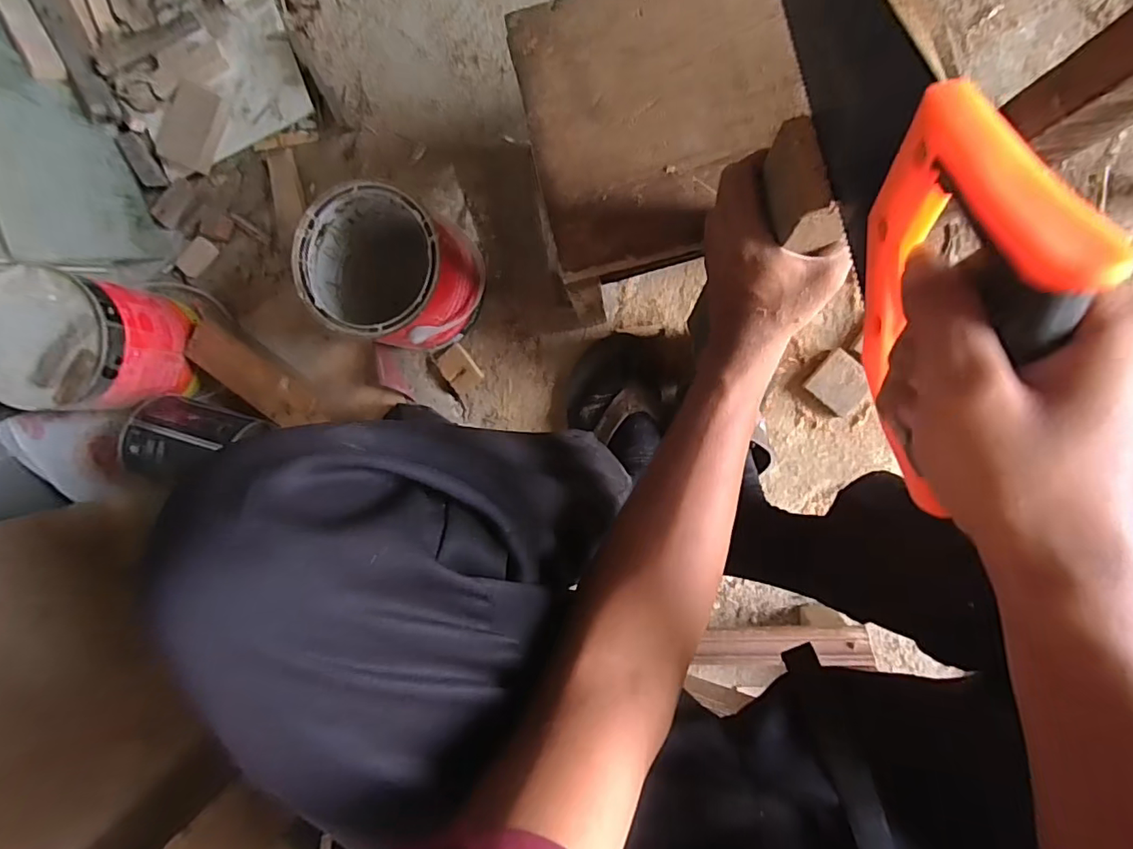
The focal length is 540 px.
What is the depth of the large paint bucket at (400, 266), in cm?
59.7
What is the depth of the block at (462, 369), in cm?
66.8
